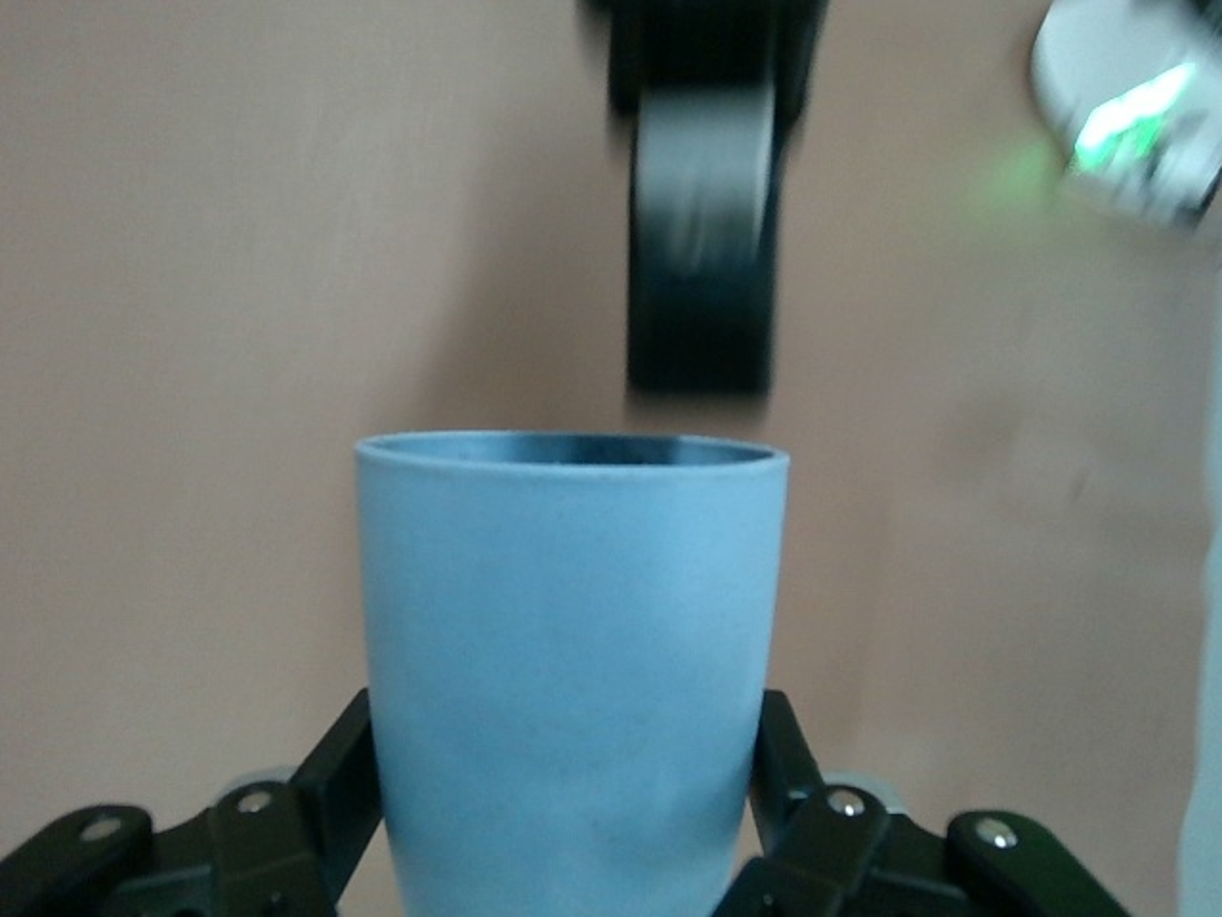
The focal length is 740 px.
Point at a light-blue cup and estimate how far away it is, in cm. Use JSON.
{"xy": [569, 587], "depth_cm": 10.1}
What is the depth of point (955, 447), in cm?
58.7
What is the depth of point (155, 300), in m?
0.42
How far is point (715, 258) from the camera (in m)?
0.20
